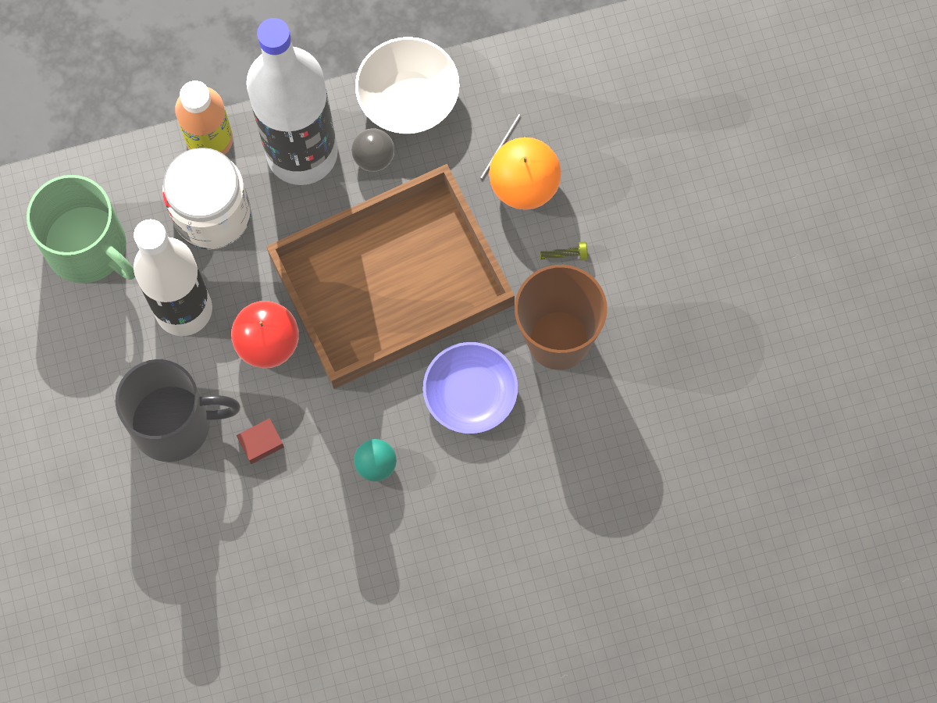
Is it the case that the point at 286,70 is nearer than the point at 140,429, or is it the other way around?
the point at 286,70

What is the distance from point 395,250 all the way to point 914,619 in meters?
0.648

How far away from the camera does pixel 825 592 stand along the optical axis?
7.554 feet

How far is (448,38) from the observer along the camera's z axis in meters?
3.457

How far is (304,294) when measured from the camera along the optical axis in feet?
7.869

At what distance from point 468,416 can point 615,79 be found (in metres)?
0.403

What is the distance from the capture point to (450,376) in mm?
2369

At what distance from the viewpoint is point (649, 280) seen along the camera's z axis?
7.870ft

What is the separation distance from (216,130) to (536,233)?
347mm

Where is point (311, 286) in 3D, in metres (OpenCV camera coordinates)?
(-0.162, -0.068, 2.401)

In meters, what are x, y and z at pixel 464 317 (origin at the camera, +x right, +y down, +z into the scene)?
(-0.004, -0.035, 2.358)

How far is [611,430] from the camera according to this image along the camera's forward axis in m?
2.354

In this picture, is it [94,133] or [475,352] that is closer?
[475,352]

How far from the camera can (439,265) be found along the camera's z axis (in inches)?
94.67

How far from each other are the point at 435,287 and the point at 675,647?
1.462 ft

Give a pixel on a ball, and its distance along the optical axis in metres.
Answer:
(372, 150), 2.400 metres

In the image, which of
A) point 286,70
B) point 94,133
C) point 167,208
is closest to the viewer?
point 286,70

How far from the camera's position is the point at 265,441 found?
92.14 inches
